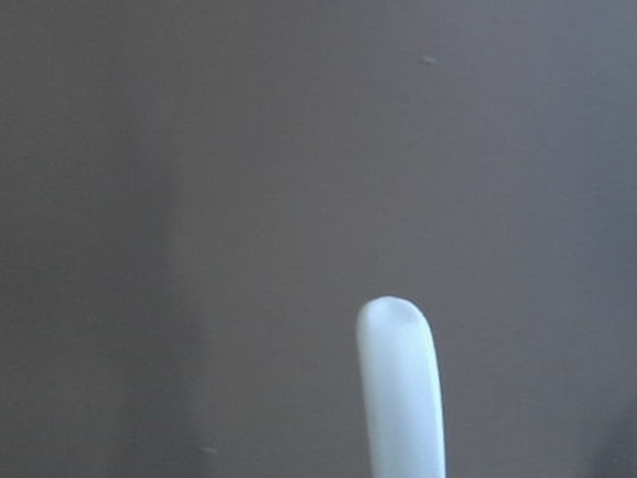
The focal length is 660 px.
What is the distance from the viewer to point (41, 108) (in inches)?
9.57

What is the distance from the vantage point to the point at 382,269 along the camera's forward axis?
0.852 ft

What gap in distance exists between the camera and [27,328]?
238 mm

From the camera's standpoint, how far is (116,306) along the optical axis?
9.59 inches

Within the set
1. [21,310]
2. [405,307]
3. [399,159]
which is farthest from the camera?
[399,159]

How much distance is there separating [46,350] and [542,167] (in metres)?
0.205

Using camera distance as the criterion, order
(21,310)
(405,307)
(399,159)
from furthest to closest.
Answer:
(399,159) → (21,310) → (405,307)

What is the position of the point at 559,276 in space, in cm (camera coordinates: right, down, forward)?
(10.1, 1.6, 27.1)

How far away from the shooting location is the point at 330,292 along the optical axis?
25.6 cm

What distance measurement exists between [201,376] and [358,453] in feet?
0.218

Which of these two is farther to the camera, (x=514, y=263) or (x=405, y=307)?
(x=514, y=263)

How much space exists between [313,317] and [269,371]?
0.084 feet

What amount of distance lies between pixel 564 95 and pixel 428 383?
6.94 inches

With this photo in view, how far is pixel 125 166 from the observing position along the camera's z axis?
247 millimetres

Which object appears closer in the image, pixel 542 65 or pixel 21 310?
pixel 21 310

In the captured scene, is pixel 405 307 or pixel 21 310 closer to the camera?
pixel 405 307

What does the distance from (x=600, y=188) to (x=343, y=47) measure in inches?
4.96

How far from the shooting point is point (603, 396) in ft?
0.891

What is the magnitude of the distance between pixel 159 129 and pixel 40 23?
5.7 cm

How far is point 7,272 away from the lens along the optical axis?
238 mm

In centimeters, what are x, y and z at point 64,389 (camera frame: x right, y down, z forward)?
(-8.9, 5.3, 23.9)

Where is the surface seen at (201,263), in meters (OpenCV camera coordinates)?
(-0.043, 0.009, 0.249)

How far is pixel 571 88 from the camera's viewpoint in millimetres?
277
